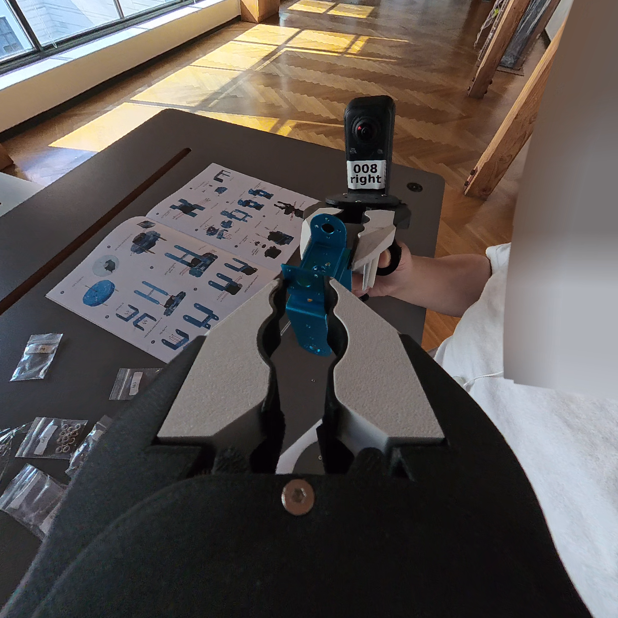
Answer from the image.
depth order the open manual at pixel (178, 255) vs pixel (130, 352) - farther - the open manual at pixel (178, 255)
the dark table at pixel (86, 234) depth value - 18.9 inches
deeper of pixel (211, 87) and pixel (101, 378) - pixel (211, 87)
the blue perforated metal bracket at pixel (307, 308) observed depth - 6.3 inches
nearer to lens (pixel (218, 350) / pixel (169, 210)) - pixel (218, 350)
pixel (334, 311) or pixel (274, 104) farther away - pixel (274, 104)
